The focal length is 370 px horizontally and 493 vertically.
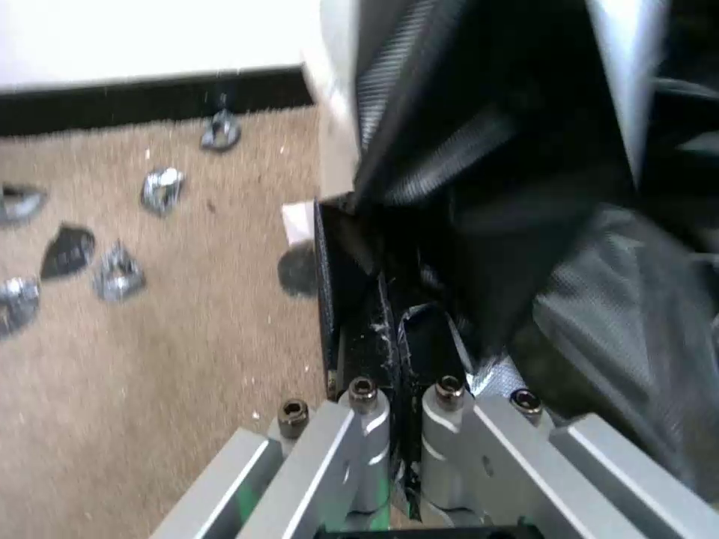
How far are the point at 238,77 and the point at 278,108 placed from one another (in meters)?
0.069

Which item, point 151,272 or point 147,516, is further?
point 151,272

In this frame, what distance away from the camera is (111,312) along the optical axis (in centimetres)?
39.0

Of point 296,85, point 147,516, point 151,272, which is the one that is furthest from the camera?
point 296,85

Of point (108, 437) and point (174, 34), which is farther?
point (174, 34)

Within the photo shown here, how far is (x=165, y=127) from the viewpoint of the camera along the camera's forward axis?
1.737 feet

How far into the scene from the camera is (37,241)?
41.8 centimetres

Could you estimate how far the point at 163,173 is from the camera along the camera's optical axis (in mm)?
490

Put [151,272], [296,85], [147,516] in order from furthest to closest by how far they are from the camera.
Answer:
[296,85]
[151,272]
[147,516]

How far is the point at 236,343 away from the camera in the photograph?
392 millimetres

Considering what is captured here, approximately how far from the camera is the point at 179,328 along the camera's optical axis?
0.392 m

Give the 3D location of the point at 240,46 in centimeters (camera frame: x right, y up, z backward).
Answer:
(-16.5, 23.9, -50.9)

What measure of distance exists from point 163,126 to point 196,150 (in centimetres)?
6.4

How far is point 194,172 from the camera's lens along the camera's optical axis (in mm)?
498

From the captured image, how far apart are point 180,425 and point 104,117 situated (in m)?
0.365

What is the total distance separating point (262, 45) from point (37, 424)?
1.392 feet

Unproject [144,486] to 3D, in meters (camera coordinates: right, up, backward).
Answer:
(-0.187, -0.140, -0.318)

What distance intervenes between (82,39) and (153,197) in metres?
0.164

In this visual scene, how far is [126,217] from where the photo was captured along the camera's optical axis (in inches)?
17.72

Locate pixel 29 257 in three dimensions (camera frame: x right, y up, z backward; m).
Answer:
(-0.371, 0.014, -0.408)

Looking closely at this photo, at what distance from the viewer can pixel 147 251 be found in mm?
431

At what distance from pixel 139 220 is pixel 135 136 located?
12.5cm

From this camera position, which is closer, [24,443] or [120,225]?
[24,443]
